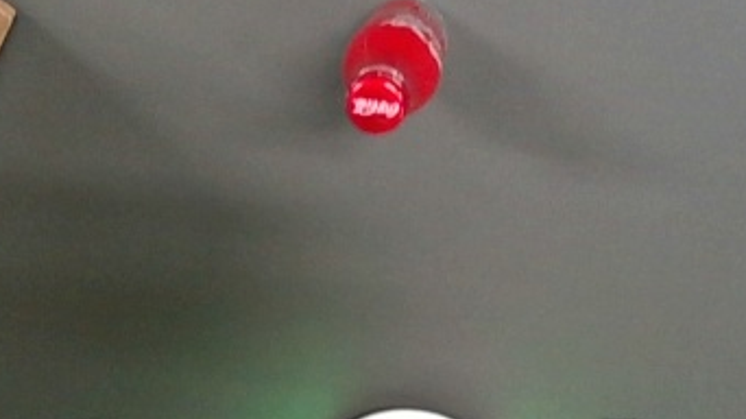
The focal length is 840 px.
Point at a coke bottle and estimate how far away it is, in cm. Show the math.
Pixel: (391, 66)
Opposite edges: (357, 32), (426, 101)
Size in pixels = √((426 − 357)² + (101 − 32)²) = 98 px
Real size ≈ 5.0 cm
Distance from the camera = focal length × real size / size in pixels = 840 × 5.0 / 98 = 42.9 cm
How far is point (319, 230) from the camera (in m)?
0.588
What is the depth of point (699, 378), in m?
0.603
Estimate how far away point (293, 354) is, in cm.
61.9
